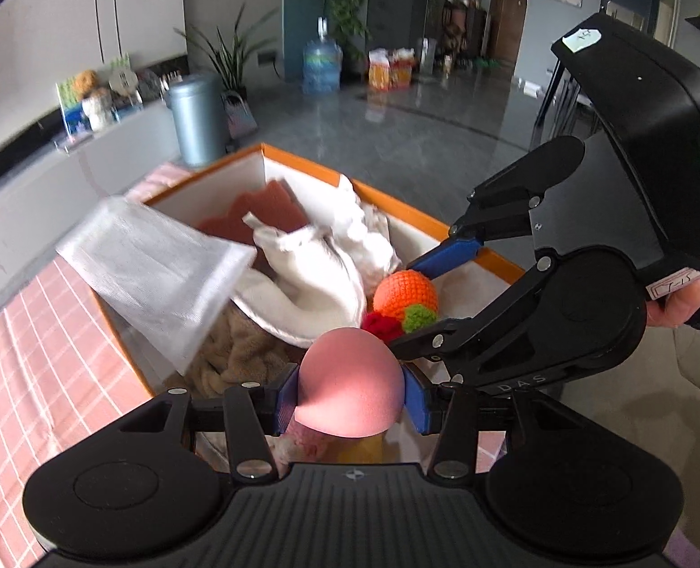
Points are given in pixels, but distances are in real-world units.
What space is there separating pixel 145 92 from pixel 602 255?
1786 millimetres

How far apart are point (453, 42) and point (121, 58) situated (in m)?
4.166

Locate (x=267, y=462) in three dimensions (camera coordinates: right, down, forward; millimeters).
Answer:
(-17, 37, 61)

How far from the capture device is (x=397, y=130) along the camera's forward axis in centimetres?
164.8

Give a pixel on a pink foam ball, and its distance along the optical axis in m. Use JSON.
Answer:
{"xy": [350, 382], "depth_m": 0.121}

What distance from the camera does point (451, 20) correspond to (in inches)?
134.15

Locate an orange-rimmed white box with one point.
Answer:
(303, 164)

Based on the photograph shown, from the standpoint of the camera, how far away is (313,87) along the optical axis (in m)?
2.076

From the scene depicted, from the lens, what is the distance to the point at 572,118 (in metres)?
2.034

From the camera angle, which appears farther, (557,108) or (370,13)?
(557,108)

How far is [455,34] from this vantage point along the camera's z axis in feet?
11.549

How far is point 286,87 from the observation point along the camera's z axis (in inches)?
82.25

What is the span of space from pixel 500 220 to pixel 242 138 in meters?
1.663

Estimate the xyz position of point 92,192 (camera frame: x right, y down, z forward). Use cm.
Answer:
(-110.2, -39.9, 108.8)

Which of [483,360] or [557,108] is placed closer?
[483,360]

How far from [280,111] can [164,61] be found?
2.581ft

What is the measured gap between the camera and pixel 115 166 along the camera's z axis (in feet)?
3.722

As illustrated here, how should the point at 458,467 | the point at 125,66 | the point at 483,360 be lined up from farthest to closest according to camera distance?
the point at 125,66 → the point at 483,360 → the point at 458,467

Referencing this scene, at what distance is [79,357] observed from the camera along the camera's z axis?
0.245 metres
